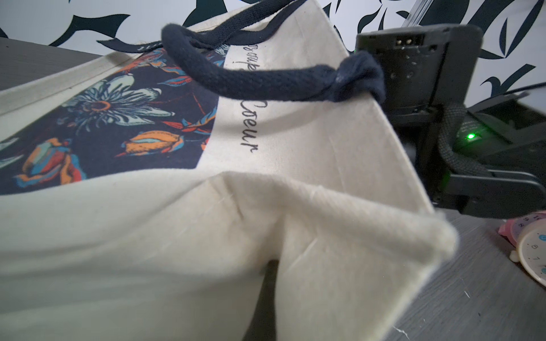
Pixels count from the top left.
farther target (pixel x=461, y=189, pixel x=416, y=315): pixel x=416, y=315
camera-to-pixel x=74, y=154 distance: 8 centimeters
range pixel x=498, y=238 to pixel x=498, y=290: 17 centimeters
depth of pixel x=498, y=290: 31 centimeters
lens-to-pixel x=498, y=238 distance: 42 centimeters
